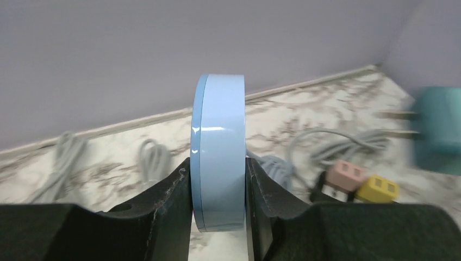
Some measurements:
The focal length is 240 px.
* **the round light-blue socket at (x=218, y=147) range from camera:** 12 cm.
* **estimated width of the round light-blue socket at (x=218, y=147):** 3 cm.
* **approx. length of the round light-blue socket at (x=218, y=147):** 9 cm.
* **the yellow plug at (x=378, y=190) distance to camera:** 33 cm.
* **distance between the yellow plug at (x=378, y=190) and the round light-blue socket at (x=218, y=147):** 31 cm.
